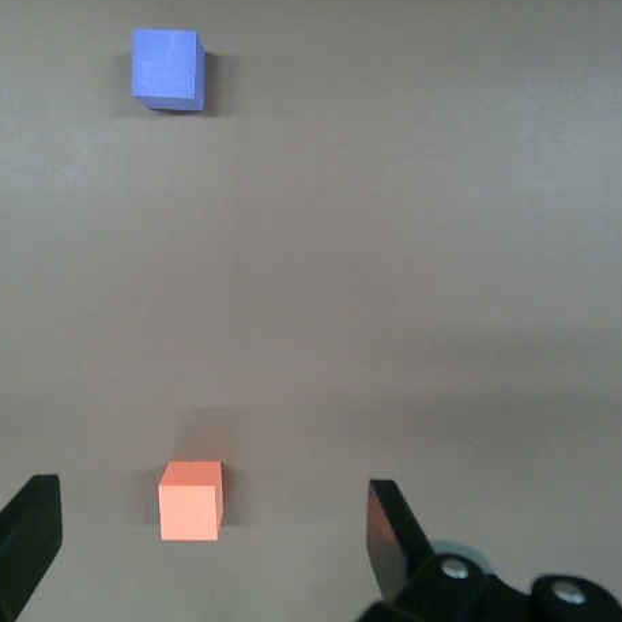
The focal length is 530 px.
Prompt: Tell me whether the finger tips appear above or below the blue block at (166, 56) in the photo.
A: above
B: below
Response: B

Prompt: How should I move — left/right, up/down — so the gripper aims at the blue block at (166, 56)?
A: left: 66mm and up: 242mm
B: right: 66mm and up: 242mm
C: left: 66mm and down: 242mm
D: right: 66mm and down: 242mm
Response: A

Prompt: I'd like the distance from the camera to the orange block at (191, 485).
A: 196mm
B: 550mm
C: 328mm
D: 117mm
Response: B

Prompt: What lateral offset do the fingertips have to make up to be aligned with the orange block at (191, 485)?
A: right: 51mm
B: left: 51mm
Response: B

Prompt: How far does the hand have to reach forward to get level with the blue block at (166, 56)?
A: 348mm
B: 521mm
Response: A

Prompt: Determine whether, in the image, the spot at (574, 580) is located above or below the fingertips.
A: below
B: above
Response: A

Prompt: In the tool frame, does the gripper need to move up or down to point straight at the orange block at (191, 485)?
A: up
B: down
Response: B

